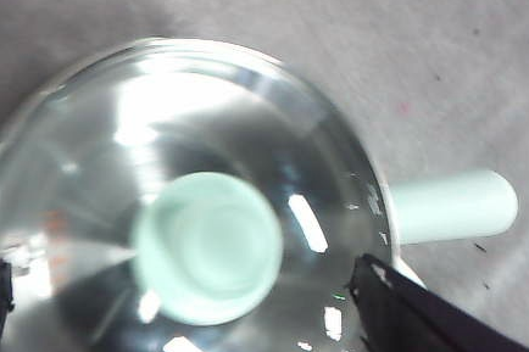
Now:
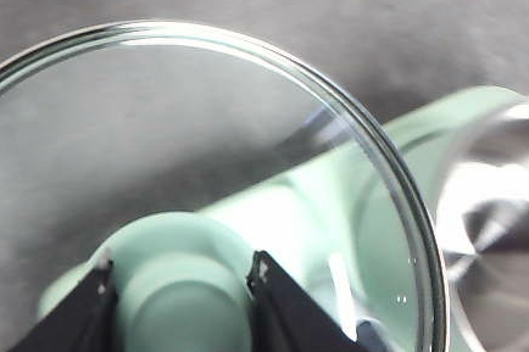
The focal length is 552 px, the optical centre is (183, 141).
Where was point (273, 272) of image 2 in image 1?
on the gripper
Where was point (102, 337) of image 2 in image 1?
on the gripper
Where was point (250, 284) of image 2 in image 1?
on the gripper
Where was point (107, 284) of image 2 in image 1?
on the gripper
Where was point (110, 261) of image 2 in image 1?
on the gripper
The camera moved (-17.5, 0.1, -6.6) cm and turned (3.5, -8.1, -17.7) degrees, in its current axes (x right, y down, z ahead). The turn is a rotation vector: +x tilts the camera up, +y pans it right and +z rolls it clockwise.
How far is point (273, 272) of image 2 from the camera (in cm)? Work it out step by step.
Match in image 1: it moves with the camera, so can't triangulate
Estimated depth ≈ 10.9 cm
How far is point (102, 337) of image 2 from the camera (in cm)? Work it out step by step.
Match in image 1: it moves with the camera, so can't triangulate
Estimated depth ≈ 10.4 cm
